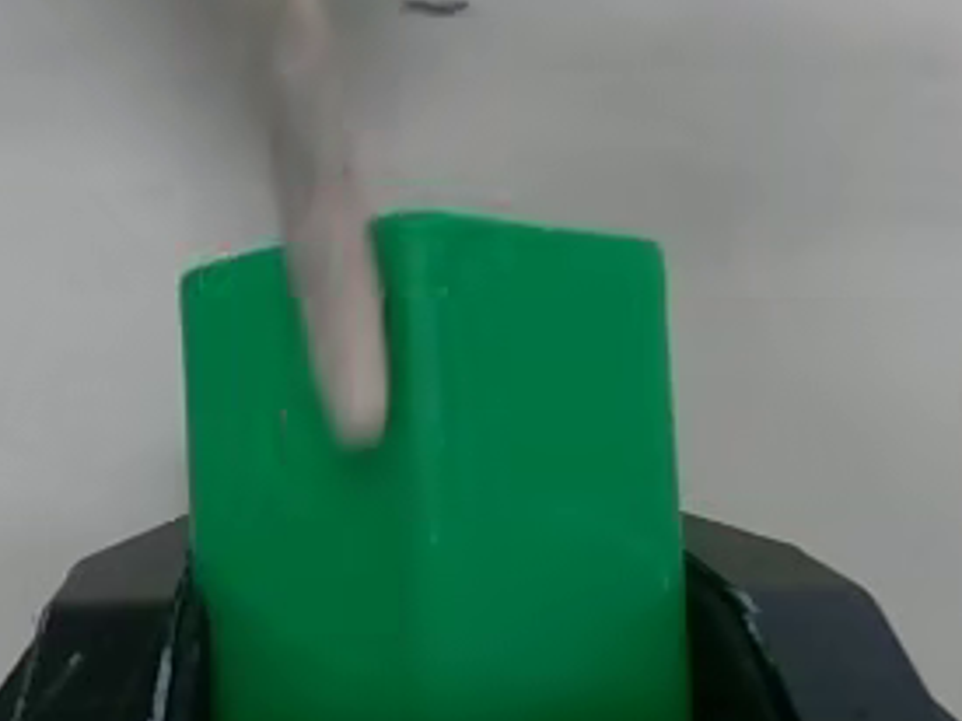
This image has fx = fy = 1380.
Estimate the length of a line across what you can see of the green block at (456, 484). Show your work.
Physical span ≈ 2.8 cm
Edges: (194, 497), (673, 474)
Span in the image = sqrt((673 - 194)^2 + (497 - 474)^2) = 480 px
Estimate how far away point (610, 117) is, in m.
0.120
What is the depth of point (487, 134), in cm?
11.9
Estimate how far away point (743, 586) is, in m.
0.077
